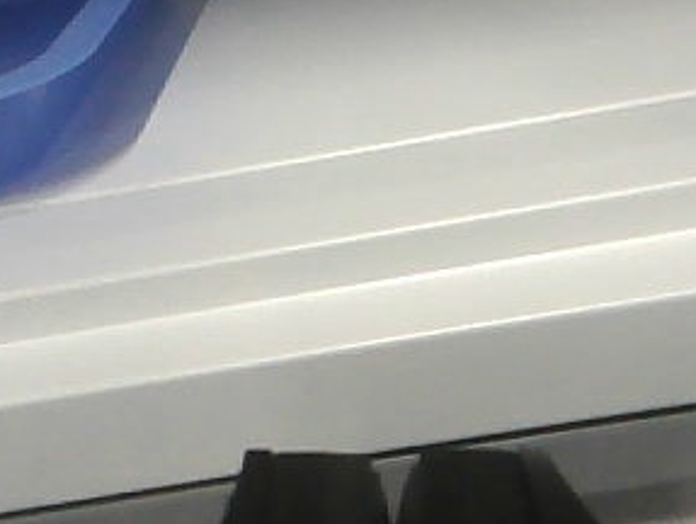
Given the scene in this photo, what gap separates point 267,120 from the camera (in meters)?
0.325

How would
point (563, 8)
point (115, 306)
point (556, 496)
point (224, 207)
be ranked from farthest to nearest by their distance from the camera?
point (563, 8), point (224, 207), point (115, 306), point (556, 496)

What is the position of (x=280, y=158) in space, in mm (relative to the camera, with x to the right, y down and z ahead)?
(-17, -26, 297)

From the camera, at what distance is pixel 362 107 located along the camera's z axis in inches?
12.55

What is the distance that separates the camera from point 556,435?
0.708ft

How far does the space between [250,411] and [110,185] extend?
107mm

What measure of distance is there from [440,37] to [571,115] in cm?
8.9

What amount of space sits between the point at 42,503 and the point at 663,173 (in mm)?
137

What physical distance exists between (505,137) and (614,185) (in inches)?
1.68

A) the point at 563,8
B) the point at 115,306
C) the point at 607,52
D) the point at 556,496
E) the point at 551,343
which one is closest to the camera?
the point at 556,496

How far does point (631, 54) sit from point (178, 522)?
0.173 meters

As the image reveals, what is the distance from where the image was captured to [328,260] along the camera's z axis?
0.242 metres

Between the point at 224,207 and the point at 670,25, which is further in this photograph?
the point at 670,25

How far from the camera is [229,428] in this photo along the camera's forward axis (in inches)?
8.54

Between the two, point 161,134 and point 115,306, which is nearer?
point 115,306

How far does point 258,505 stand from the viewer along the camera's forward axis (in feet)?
0.348

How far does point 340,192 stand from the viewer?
270 millimetres

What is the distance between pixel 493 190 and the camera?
255 mm

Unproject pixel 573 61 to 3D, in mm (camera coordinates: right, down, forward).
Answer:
(61, -54, 319)

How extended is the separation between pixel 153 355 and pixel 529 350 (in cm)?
6.8

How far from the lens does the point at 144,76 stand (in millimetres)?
387

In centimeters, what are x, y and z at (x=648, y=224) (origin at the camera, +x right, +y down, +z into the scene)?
(5.8, -0.7, 22.8)

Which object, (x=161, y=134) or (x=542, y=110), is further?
(x=161, y=134)
